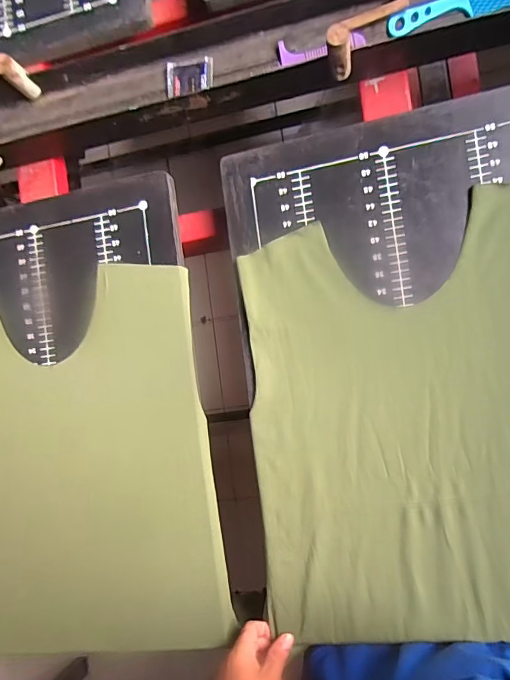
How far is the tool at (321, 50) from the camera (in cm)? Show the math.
Edges: (276, 54), (367, 44)
Actual span parallel to the image plane ≈ 10.7 cm
Apparent span = √((367 - 276)² + (54 - 44)²) = 92 px
Focal length ≈ 410 px
Depth = focal length × actual span / apparent span = 410 × 10.7 / 92 = 47.7 cm
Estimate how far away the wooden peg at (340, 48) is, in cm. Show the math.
Edges: (338, 22), (339, 81)
Actual span parallel to the image plane ≈ 6.5 cm
Apparent span = √((339 - 338)² + (81 - 22)²) = 59 px
Depth = focal length × actual span / apparent span = 410 × 6.5 / 59 = 45.2 cm
